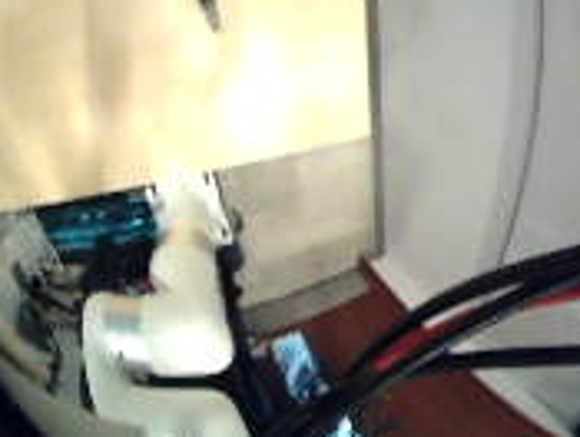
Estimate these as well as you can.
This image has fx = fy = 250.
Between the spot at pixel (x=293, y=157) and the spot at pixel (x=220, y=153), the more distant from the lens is the spot at pixel (x=293, y=157).
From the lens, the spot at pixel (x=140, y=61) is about 31.6 cm away.
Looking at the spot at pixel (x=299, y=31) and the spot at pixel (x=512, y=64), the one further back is the spot at pixel (x=512, y=64).
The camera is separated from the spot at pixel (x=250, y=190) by 128.1 cm.
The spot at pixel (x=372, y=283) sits 171.6 cm from the camera.
